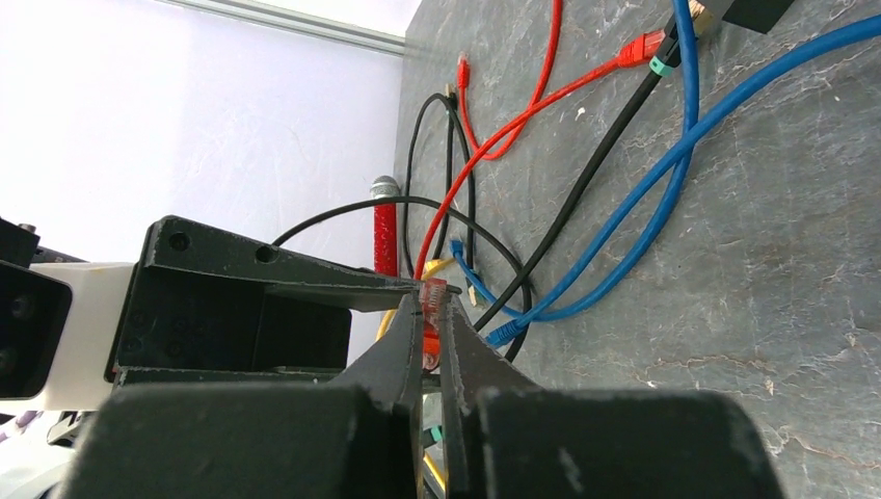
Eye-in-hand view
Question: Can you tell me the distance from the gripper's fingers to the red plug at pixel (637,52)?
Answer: The gap is 0.198m.

